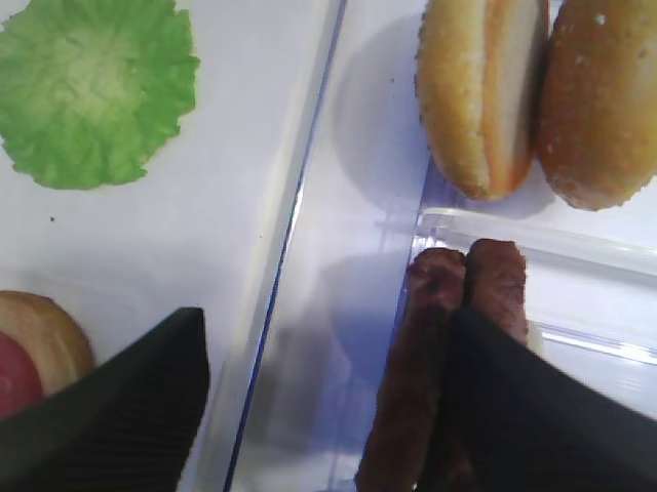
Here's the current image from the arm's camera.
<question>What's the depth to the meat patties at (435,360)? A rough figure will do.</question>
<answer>12 cm</answer>
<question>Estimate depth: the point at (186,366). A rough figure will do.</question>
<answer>10 cm</answer>
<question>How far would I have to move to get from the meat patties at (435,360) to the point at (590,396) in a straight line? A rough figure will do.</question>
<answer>5 cm</answer>
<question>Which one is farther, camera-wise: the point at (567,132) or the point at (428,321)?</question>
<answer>the point at (567,132)</answer>
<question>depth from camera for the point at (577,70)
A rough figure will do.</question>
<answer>15 cm</answer>
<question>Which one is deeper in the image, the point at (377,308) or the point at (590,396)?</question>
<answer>the point at (377,308)</answer>
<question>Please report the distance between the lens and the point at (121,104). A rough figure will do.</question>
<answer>25 cm</answer>
